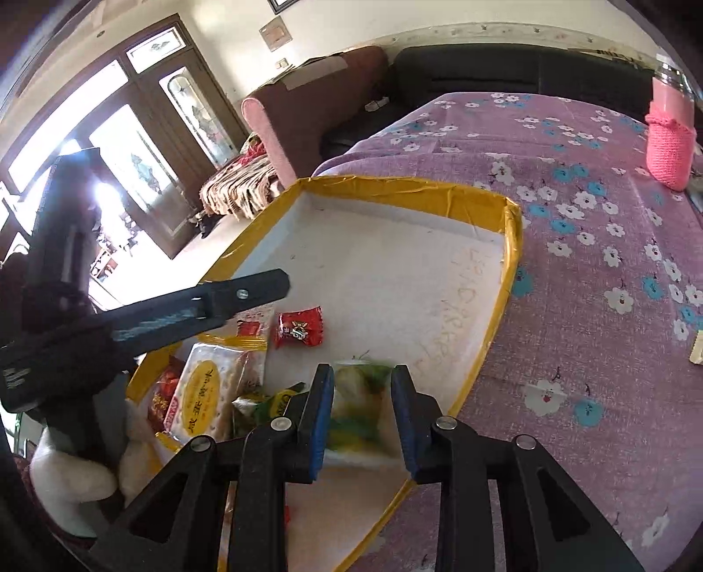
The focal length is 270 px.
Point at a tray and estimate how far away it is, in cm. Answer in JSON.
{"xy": [396, 185], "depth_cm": 21.4}
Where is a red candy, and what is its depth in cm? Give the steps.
Location: (299, 330)
Opposite edges: (277, 326), (323, 326)
Apparent size = 323 - 277 = 46 px
True size: about 3.4 cm
Depth = focal length * true size / apparent size = 270 * 3.4 / 46 = 20.0 cm
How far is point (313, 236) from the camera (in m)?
0.26
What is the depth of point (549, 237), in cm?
17.4
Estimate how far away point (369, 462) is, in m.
0.13
